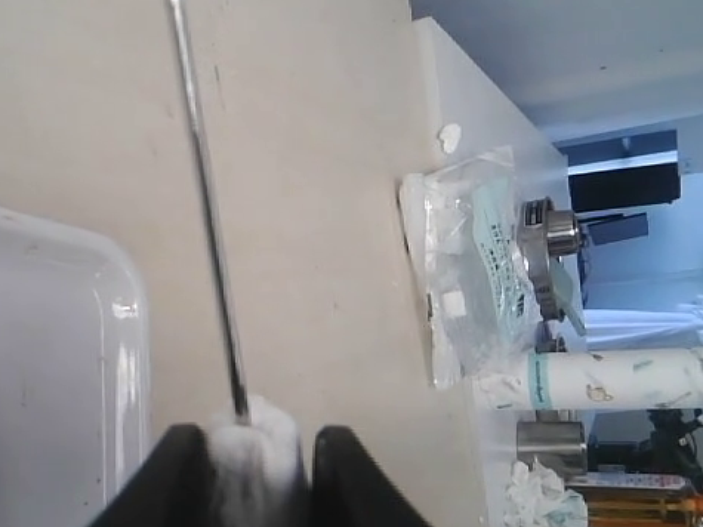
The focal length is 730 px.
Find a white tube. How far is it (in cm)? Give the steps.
Position in the image: (678, 378)
Edge pixels: (601, 352), (603, 408)
Span in the image = sqrt((603 - 601)^2 + (408 - 352)^2) = 56 px
Physical span ≈ 6.1 cm
Depth = focal length * physical span / span in the image = 730 * 6.1 / 56 = 79.5 cm
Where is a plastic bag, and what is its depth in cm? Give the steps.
Position in the image: (484, 311)
Edge pixels: (471, 158), (488, 371)
Span in the image = sqrt((488 - 471)^2 + (371 - 158)^2) = 214 px
Physical span ≈ 22.1 cm
Depth = focal length * physical span / span in the image = 730 * 22.1 / 214 = 75.4 cm
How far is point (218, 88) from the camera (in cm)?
39.6
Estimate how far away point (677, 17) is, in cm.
123.5
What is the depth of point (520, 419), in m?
1.00
